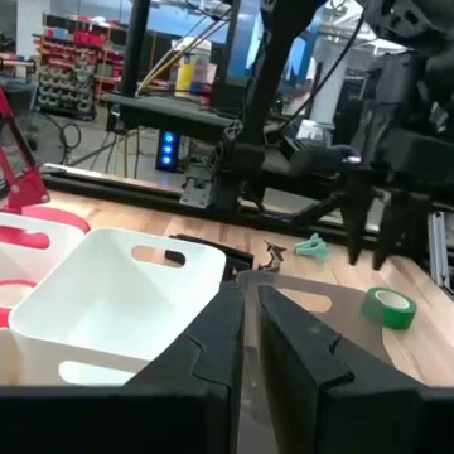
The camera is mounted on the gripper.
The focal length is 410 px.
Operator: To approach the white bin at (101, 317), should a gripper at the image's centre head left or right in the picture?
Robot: left
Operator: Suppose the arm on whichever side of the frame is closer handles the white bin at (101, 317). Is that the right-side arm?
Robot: no
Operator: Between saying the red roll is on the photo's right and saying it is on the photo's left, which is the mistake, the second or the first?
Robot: the first
